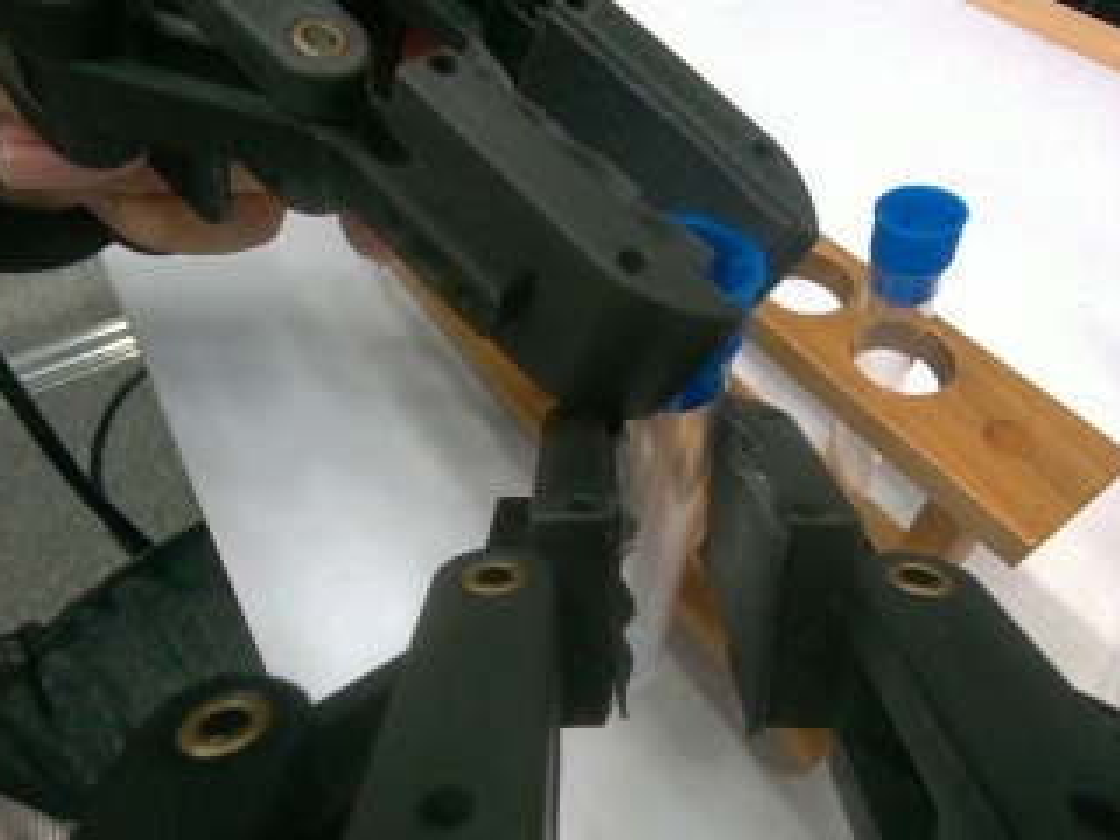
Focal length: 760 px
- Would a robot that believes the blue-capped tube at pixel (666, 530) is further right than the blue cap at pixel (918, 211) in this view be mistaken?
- Yes
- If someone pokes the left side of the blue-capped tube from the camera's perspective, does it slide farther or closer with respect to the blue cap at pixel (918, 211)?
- Closer
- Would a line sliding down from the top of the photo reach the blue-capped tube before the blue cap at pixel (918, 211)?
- No
